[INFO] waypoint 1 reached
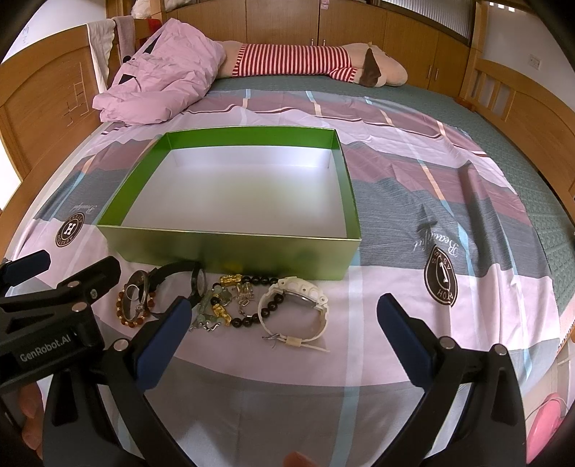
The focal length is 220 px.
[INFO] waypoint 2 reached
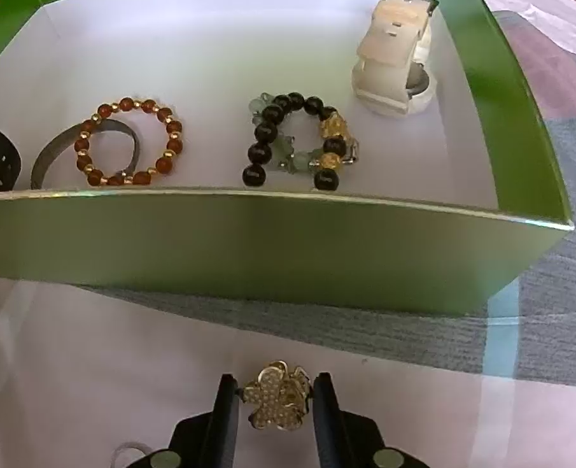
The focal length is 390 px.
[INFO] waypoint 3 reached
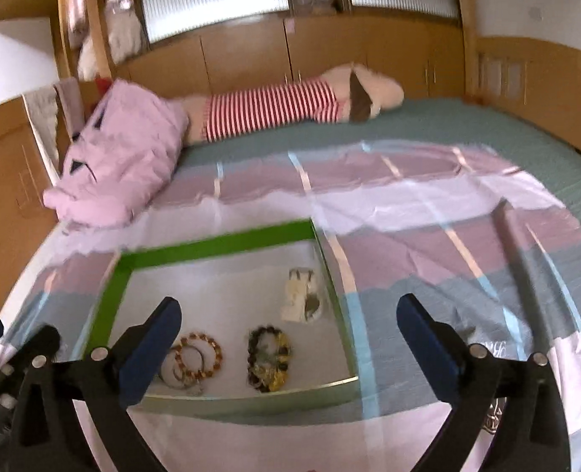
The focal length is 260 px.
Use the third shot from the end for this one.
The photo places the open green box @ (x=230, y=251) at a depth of one hundred ninety-four millimetres.
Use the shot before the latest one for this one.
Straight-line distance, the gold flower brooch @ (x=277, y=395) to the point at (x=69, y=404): eighty-two millimetres.
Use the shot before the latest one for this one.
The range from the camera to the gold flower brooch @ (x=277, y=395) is one hundred fifteen millimetres.
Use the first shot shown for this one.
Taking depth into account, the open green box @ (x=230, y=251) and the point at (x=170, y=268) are seventy-eight millimetres apart.
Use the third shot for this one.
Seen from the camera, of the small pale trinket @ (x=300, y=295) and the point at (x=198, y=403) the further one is the small pale trinket @ (x=300, y=295).
